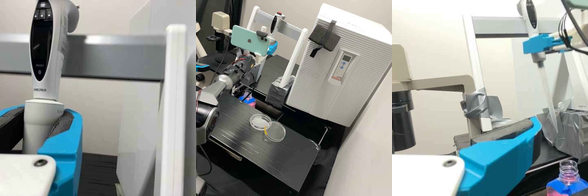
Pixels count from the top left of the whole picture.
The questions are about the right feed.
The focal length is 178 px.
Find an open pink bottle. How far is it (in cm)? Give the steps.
Position in the image: (568, 179)
Edge pixels: (546, 187), (578, 172)
Span in the image = √((578 − 546)² + (187 − 172)²) = 35 px
Physical span ≈ 7.4 cm
Depth = focal length × physical span / span in the image = 178 × 7.4 / 35 = 37.6 cm
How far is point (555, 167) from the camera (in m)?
0.474
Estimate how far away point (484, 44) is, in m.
1.074
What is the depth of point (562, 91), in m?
0.581
